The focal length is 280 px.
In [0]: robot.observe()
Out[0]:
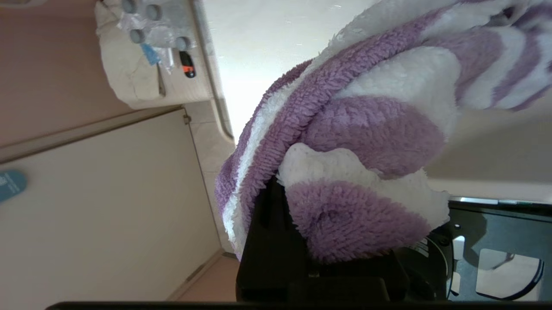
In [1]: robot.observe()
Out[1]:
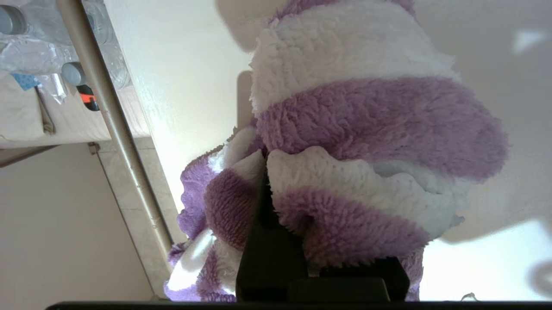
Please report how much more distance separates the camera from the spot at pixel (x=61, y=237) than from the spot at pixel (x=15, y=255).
14.4 cm.
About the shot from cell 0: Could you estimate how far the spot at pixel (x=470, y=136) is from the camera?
27.9 cm.
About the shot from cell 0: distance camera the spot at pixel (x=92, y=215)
119.1 cm.
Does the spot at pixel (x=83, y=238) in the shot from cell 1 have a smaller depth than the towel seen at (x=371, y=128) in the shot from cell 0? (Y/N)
N.
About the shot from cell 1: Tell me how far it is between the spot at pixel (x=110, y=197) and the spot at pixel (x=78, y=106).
77.9 cm.
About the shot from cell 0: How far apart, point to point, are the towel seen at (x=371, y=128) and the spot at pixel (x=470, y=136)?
25.4 cm.
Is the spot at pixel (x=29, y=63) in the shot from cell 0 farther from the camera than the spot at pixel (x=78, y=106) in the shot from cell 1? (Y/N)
Y.
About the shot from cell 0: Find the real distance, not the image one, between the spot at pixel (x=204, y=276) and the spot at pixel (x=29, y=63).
135.0 cm.
